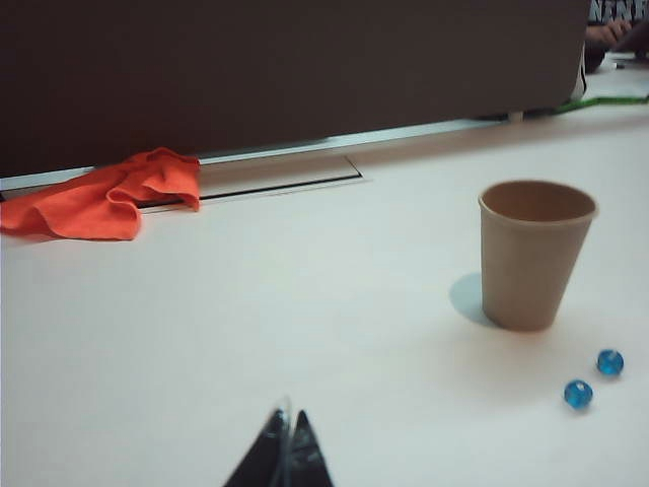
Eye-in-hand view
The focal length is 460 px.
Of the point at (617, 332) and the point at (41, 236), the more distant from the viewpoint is the point at (41, 236).
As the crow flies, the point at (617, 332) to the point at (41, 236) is 572 mm.
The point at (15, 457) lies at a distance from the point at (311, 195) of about 398 mm.
